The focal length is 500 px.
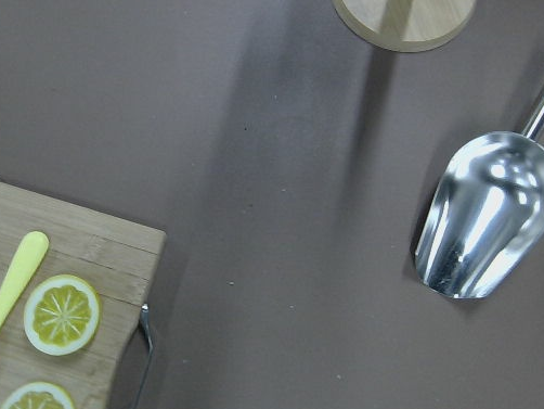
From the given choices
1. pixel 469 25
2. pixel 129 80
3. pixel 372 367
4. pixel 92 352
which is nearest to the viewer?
pixel 92 352

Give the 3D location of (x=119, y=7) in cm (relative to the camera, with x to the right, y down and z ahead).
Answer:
(-15.1, -19.6, 48.7)

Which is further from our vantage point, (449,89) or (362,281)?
(449,89)

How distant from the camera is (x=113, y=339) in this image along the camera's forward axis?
0.40 metres

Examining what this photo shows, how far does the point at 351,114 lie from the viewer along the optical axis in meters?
0.48

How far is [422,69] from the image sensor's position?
498 millimetres

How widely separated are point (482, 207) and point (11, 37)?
0.46 m

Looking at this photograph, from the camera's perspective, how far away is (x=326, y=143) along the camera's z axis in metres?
0.47

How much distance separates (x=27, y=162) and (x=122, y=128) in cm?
9.1

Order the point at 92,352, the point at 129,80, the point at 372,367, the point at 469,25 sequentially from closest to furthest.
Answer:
the point at 92,352 → the point at 372,367 → the point at 129,80 → the point at 469,25

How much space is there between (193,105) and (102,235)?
5.83 inches

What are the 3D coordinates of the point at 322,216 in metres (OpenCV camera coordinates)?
(0.045, 0.011, 0.456)

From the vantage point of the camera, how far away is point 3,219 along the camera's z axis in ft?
1.36

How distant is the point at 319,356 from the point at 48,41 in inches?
15.21

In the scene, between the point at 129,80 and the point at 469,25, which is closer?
the point at 129,80

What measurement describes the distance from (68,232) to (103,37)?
0.646 feet

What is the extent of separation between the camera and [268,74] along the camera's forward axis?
484 millimetres

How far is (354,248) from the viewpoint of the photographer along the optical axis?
45.2 cm

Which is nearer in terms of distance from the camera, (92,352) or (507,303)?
(92,352)

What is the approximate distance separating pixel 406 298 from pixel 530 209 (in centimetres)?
13.0

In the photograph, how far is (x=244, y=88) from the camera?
47.8 centimetres

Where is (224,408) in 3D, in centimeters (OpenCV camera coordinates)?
(-3.9, 16.7, 41.2)

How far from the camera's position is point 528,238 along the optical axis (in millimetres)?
442
